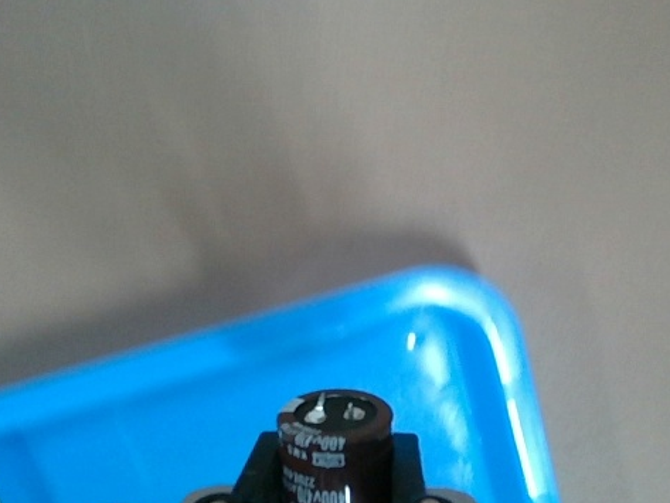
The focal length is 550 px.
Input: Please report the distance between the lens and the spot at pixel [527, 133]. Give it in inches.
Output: 8.7 inches
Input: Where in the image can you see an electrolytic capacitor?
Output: [335, 490]
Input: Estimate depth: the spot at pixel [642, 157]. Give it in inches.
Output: 8.7 inches
